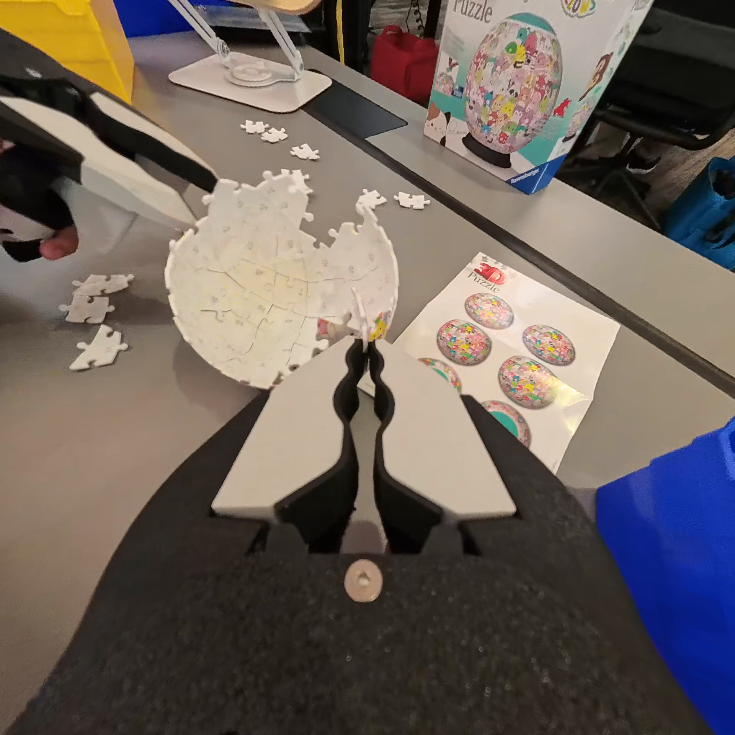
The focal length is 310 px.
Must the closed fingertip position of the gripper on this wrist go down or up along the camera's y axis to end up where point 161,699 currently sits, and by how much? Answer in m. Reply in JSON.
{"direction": "down", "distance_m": 0.051}

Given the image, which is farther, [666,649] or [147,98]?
[147,98]

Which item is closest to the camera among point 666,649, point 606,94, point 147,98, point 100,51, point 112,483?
point 666,649

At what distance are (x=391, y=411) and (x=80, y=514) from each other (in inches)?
8.16

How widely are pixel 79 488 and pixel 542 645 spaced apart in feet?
0.81

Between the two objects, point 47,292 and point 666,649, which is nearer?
point 666,649

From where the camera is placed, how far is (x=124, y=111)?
8.16 inches

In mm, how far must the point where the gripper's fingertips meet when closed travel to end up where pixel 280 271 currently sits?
109

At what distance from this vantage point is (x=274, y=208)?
0.20 meters

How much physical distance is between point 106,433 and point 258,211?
6.91 inches

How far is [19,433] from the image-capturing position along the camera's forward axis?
19.9 cm

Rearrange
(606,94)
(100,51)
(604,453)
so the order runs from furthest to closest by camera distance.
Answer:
1. (606,94)
2. (100,51)
3. (604,453)

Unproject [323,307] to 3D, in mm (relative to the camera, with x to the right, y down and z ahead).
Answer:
(-31, -42, 220)

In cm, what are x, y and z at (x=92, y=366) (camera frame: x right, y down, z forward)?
(-20.2, 0.0, 22.7)

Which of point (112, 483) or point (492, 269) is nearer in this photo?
point (112, 483)

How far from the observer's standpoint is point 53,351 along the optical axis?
0.23 m

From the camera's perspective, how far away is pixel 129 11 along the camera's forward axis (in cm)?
55.0

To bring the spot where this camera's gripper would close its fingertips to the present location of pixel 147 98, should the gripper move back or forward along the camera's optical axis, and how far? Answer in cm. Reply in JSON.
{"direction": "forward", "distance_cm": 31.2}

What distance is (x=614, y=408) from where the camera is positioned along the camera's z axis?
0.791 feet

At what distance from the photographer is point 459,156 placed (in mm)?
435

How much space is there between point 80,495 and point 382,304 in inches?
8.36

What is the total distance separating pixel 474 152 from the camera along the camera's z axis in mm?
417

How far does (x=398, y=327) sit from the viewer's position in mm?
268

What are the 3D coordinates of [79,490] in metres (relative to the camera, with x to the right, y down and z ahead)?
(-0.173, 0.074, 0.185)

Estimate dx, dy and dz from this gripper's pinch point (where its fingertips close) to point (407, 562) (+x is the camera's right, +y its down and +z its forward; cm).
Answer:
(0.7, 4.3, -9.2)

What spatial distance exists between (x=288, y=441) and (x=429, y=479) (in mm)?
36

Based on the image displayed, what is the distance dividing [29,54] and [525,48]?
1.361 feet
